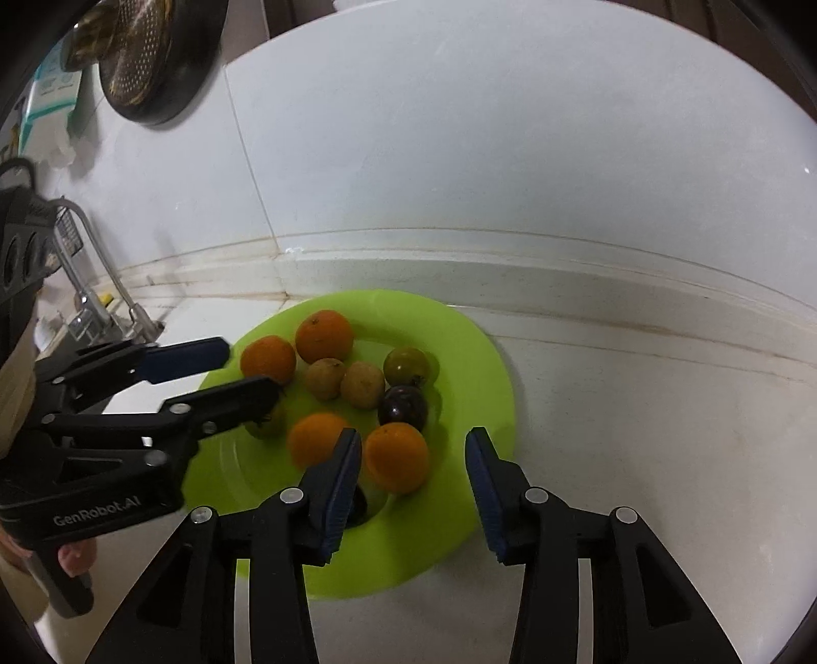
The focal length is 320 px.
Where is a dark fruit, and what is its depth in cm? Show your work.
Position in the image: (404, 402)
Endpoints: (380, 402), (427, 410)
Span in the image = √((427 − 380)² + (410 − 402)²) = 48 px
Actual span ≈ 2.5 cm
Distance from the camera = focal length × actual span / span in the image = 320 × 2.5 / 48 = 16.7 cm
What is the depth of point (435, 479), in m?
0.14
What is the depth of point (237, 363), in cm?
21.7
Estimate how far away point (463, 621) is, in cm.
10.2
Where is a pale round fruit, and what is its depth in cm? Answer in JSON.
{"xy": [321, 379], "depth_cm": 18.5}
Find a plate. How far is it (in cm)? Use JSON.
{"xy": [236, 471], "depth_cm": 16.3}
